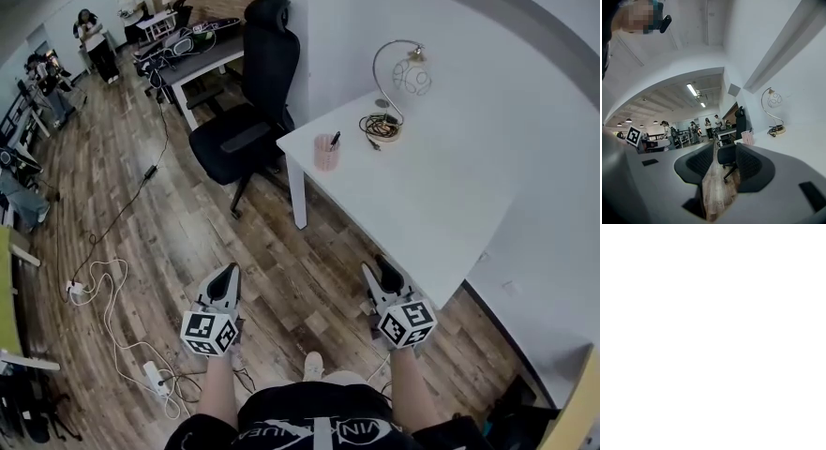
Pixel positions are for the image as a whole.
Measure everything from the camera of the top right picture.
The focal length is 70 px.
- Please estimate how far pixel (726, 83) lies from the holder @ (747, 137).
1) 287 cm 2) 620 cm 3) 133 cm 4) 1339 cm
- 3)
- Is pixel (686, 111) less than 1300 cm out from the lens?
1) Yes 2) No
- 1)
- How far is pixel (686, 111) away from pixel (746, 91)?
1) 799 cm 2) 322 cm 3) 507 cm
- 3)
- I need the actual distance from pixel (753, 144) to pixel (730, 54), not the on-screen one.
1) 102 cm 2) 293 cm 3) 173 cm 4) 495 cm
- 3)
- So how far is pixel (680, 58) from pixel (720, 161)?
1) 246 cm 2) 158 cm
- 1)
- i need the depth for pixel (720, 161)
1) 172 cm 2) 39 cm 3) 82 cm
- 3)
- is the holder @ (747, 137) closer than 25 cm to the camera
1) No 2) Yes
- 1)
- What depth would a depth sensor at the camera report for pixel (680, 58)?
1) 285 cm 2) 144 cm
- 2)
